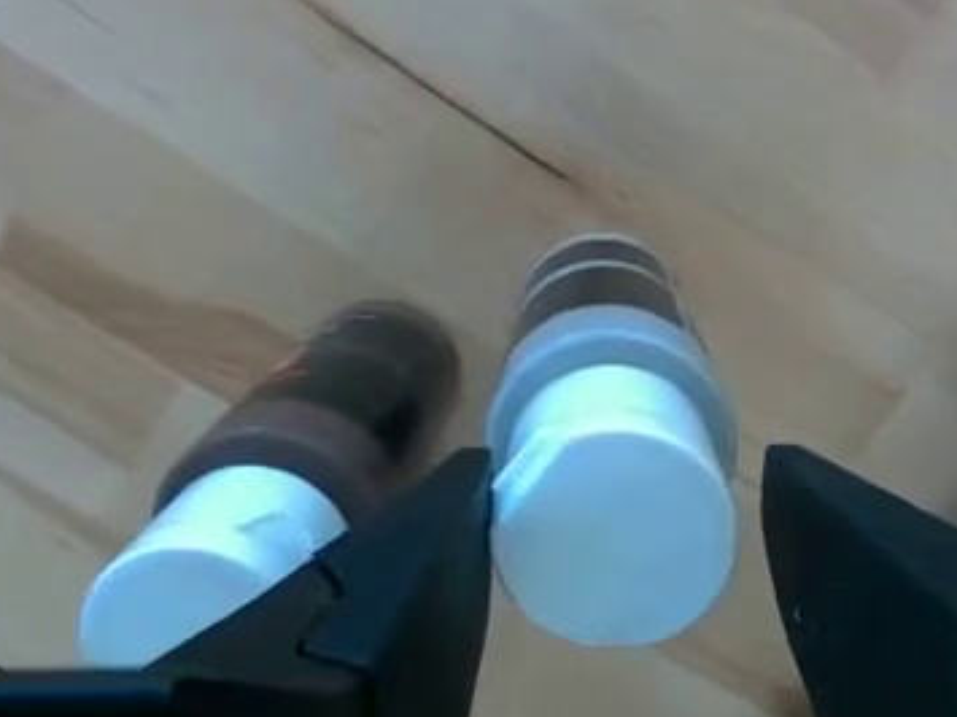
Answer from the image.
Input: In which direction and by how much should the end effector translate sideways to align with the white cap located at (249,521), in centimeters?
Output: Left 4.7 cm.
